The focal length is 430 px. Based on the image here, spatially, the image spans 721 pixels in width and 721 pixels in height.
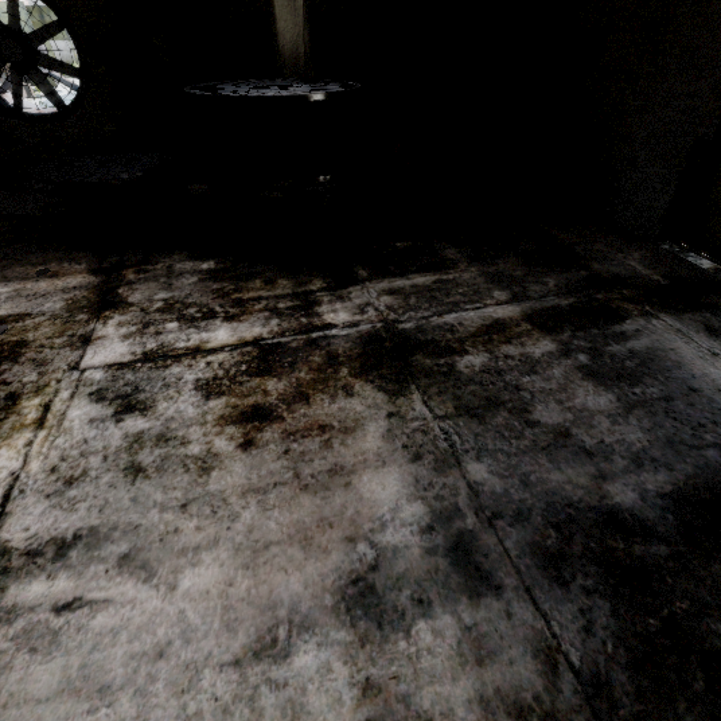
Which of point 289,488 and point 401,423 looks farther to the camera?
point 401,423

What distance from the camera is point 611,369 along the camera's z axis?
3.61 metres

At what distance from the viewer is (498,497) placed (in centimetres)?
265

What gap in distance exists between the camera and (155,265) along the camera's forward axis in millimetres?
5587

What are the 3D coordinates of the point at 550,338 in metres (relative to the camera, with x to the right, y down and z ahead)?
(1.82, -0.20, 4.01)

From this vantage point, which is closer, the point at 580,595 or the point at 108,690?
the point at 108,690

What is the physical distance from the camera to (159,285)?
5138 millimetres

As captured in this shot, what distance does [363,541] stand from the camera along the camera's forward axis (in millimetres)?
2461

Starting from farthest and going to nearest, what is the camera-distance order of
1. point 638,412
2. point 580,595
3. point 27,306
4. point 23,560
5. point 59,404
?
point 27,306 → point 59,404 → point 638,412 → point 23,560 → point 580,595

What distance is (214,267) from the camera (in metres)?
5.51

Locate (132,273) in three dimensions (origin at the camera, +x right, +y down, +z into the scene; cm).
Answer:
(-275, -104, 542)

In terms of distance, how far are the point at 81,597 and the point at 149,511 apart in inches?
20.8

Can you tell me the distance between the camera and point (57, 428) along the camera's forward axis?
10.9 ft

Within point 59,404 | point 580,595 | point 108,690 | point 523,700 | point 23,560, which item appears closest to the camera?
point 523,700

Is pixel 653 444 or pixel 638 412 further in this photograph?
pixel 638 412

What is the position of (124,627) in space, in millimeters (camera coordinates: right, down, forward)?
(-1162, 1326, 2169)

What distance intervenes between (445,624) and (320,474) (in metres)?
1.18

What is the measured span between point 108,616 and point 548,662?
2.16 metres

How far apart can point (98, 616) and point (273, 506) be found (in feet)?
3.23

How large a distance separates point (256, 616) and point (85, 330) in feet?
11.5

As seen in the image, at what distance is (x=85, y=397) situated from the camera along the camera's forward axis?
359 cm

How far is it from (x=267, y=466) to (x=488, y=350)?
2201mm

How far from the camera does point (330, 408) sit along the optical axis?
11.1 feet
